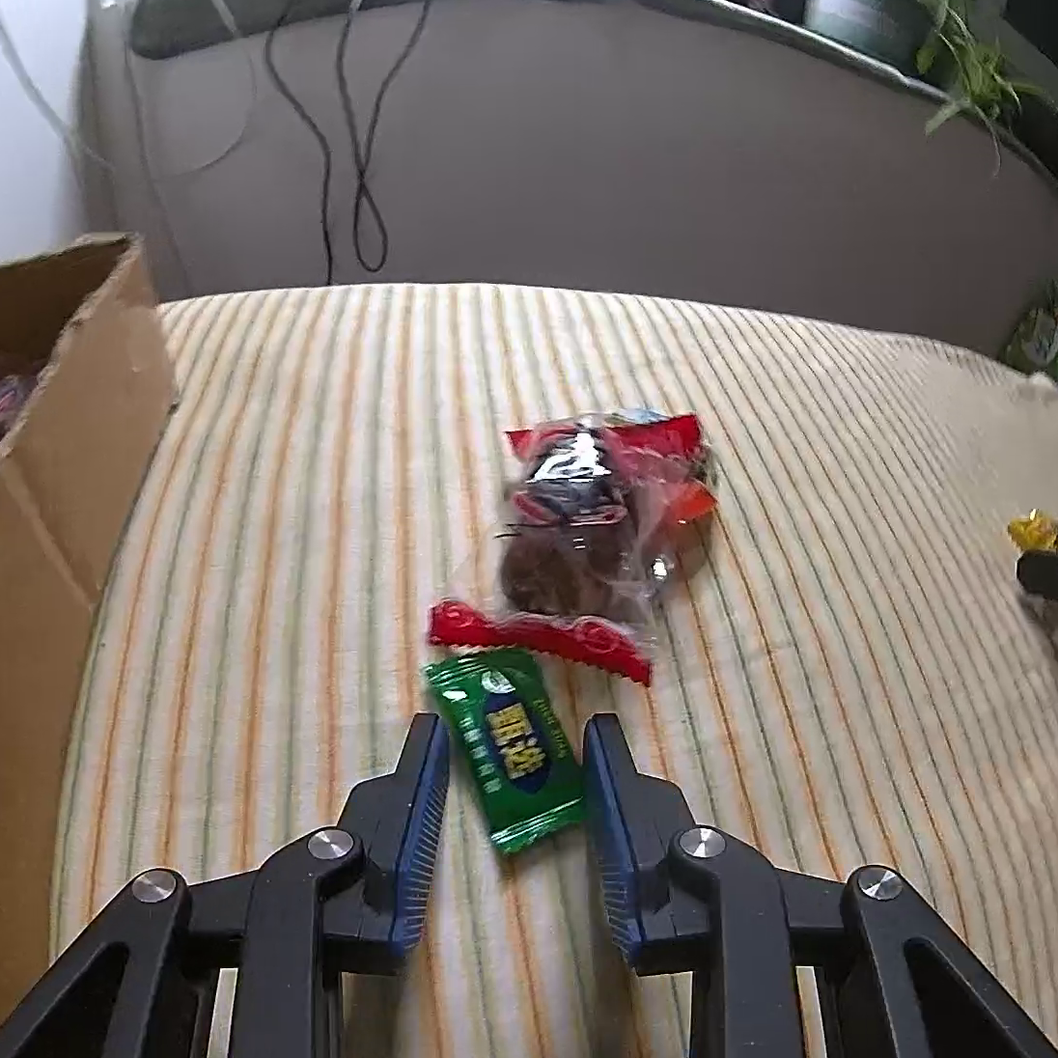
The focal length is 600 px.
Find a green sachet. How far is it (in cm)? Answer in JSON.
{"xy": [491, 697], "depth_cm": 12.4}
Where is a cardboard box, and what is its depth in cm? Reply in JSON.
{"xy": [14, 662], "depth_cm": 8.7}
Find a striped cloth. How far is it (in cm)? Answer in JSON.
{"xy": [862, 693], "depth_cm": 14.5}
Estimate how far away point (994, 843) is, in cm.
11.8
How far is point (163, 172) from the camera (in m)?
0.388
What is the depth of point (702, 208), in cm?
49.1
